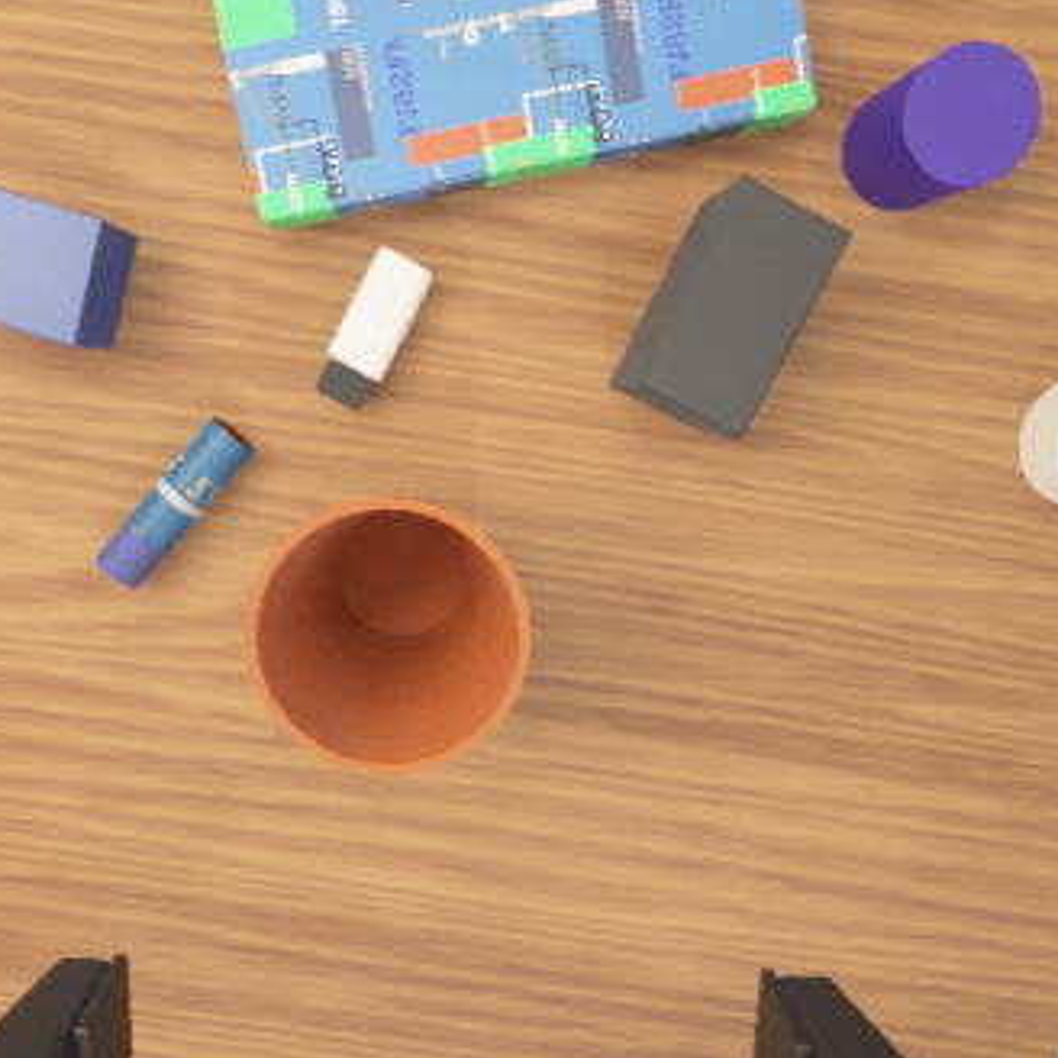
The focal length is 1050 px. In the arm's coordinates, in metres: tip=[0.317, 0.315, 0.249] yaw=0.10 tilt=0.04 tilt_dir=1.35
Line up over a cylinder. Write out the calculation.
Cylinder: pixel (943, 127)
Spot straight below the gripper: (442, 616)
Offset right in the image ≈ 0.144 m
Offset up in the image ≈ 0.159 m
Image right, in the arm's axes = (cos(yaw), sin(yaw)) = (cos(0.10), sin(0.10)) = (0.995, 0.100)
Image up, in the arm's axes = (-sin(yaw), cos(yaw)) = (-0.100, 0.995)
Move = offset right × image right + offset up × image up = 0.144 × (0.995, 0.100) + 0.159 × (-0.100, 0.995) = (0.127, 0.173) m
New position = tip + move = (0.317, 0.315) + (0.127, 0.173) = (0.444, 0.488) m
Distance to move = √(0.127² + 0.173²) = 0.215 m
Lined up before the move (within 0.02 m)? 0.215 ≥ 0.02, so no
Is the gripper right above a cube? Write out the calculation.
Cube: pixel (43, 269)
Spot straight below the gripper: (442, 616)
Offset right in the image ≈ -0.124 m
Offset up in the image ≈ 0.116 m
Image right, in the arm's axes = (cos(yaw), sin(yaw)) = (cos(0.10), sin(0.10)) = (0.995, 0.100)
Image up, in the arm's axes = (-sin(yaw), cos(yaw)) = (-0.100, 0.995)
Move = offset right × image right + offset up × image up = -0.124 × (0.995, 0.100) + 0.116 × (-0.100, 0.995) = (-0.135, 0.103) m
New position = tip + move = (0.317, 0.315) + (-0.135, 0.103) = (0.182, 0.418) m
Distance to move = √((-0.135)² + 0.103²) = 0.170 m
Lined up (within 0.02 m)? 0.170 ≥ 0.02, so no
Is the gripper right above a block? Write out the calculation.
Block: pixel (730, 308)
Spot straight below the gripper: (442, 616)
Offset right in the image ≈ 0.084 m
Offset up in the image ≈ 0.106 m
Image right, in the arm's axes = (cos(yaw), sin(yaw)) = (cos(0.10), sin(0.10)) = (0.995, 0.100)
Image up, in the arm's axes = (-sin(yaw), cos(yaw)) = (-0.100, 0.995)
Move = offset right × image right + offset up × image up = 0.084 × (0.995, 0.100) + 0.106 × (-0.100, 0.995) = (0.073, 0.114) m
New position = tip + move = (0.317, 0.315) + (0.073, 0.114) = (0.390, 0.429) m
Distance to move = √(0.073² + 0.114²) = 0.135 m
Lined up (within 0.02 m)? 0.135 ≥ 0.02, so no
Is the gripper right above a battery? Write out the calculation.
Battery: pixel (175, 504)
Spot straight below the gripper: (442, 616)
Offset right in the image ≈ -0.091 m
Offset up in the image ≈ 0.041 m
Image right, in the arm's axes = (cos(yaw), sin(yaw)) = (cos(0.10), sin(0.10)) = (0.995, 0.100)
Image up, in the arm's axes = (-sin(yaw), cos(yaw)) = (-0.100, 0.995)
Move = offset right × image right + offset up × image up = -0.091 × (0.995, 0.100) + 0.041 × (-0.100, 0.995) = (-0.095, 0.032) m
New position = tip + move = (0.317, 0.315) + (-0.095, 0.032) = (0.222, 0.347) m
Distance to move = √((-0.095)² + 0.032²) = 0.100 m
Lined up (within 0.02 m)? 0.100 ≥ 0.02, so no
